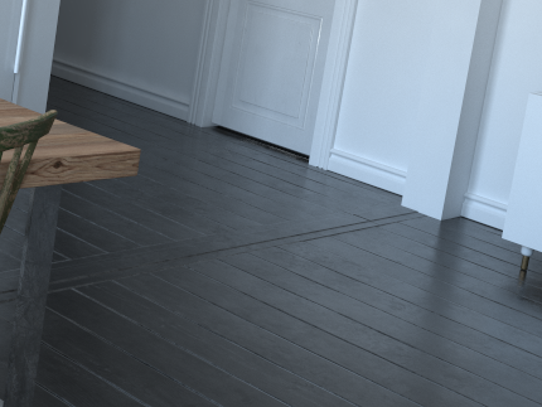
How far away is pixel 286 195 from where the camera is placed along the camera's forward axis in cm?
523

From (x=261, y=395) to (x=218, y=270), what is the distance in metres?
0.98

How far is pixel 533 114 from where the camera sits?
4.50 meters

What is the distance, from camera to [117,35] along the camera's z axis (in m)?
6.83

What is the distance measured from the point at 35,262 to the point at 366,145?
331cm

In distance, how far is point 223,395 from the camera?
122 inches

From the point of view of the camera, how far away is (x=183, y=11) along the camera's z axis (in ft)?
21.2

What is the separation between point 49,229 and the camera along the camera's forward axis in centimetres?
261

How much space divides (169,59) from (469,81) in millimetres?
2123

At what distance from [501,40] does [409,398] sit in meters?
2.39

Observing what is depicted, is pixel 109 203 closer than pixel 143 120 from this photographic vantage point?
Yes

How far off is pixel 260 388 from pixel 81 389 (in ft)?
1.65

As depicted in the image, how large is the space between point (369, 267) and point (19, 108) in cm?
196

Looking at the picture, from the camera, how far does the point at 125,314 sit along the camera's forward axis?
3516 mm

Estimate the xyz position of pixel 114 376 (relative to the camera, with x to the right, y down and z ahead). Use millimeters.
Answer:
(-427, 462, 3087)

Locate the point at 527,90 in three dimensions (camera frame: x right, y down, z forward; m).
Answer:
(1.17, -0.52, 5.11)

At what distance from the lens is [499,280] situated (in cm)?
451

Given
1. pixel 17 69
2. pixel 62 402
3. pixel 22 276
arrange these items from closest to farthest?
pixel 22 276 < pixel 62 402 < pixel 17 69

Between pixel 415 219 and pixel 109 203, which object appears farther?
pixel 415 219

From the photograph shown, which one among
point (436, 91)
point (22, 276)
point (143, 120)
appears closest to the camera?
point (22, 276)

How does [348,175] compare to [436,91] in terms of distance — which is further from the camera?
[348,175]

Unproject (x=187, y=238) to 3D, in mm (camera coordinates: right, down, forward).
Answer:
(-326, 134, 4353)

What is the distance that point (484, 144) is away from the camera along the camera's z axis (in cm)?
529
